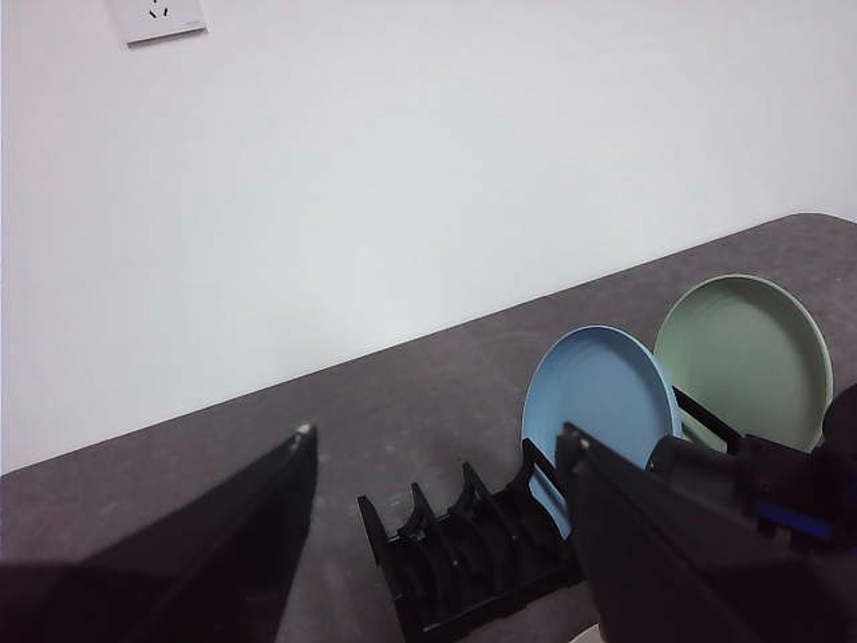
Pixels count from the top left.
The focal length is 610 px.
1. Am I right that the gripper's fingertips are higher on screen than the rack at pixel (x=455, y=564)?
yes
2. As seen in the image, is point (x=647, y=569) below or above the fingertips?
below
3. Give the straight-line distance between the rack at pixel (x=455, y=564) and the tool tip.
roughly 43.1 cm
